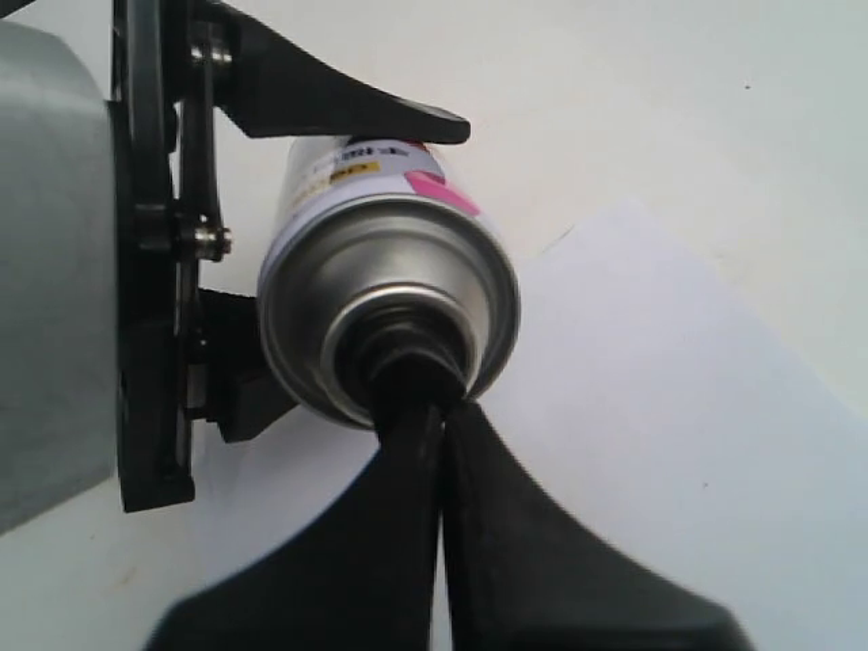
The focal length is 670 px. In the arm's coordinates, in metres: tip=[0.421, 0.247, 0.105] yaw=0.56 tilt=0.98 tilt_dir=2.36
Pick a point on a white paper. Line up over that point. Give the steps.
White paper: pixel (655, 407)
Spot straight below the gripper: (544, 598)
Gap right in the picture ≈ 0.044 m
Gap up in the picture ≈ 0.060 m
Picture right, in the arm's axes = (cos(yaw), sin(yaw)) = (cos(0.56), sin(0.56)) = (0.847, 0.531)
Picture up, in the arm's axes = (-sin(yaw), cos(yaw)) = (-0.531, 0.847)
Move = gap right × picture right + gap up × picture up = 0.044 × (0.847, 0.531) + 0.060 × (-0.531, 0.847) = (0.005, 0.074) m
New position = tip + move = (0.421, 0.247) + (0.005, 0.074) = (0.426, 0.321) m
Distance to move = √(0.005² + 0.074²) = 0.074 m
Lined up before the move (within 0.02 m)? 0.074 ≥ 0.02, so no
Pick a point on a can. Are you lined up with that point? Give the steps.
Can: pixel (377, 233)
Spot straight below the gripper: (544, 598)
Gap right in the picture ≈ -0.009 m
Gap up in the picture ≈ 0.047 m
Picture right, in the arm's axes = (cos(yaw), sin(yaw)) = (cos(0.56), sin(0.56)) = (0.847, 0.531)
Picture up, in the arm's axes = (-sin(yaw), cos(yaw)) = (-0.531, 0.847)
Move = gap right × picture right + gap up × picture up = -0.009 × (0.847, 0.531) + 0.047 × (-0.531, 0.847) = (-0.033, 0.035) m
New position = tip + move = (0.421, 0.247) + (-0.033, 0.035) = (0.388, 0.282) m
Distance to move = √((-0.033)² + 0.035²) = 0.048 m
Lined up (within 0.02 m)? 0.048 ≥ 0.02, so no
